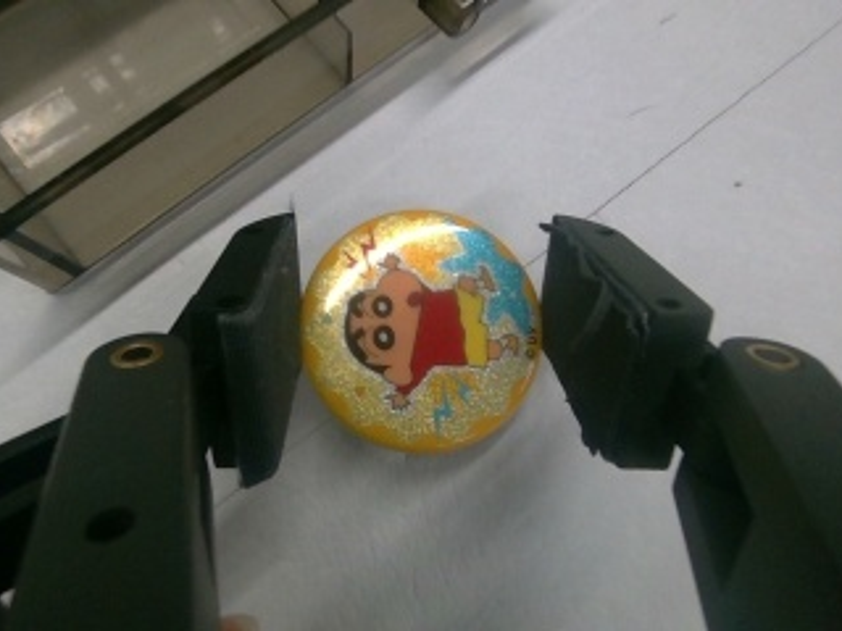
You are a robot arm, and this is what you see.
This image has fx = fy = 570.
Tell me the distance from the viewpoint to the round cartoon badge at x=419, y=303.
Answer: About 95 millimetres.
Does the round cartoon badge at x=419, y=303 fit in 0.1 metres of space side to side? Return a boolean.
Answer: true
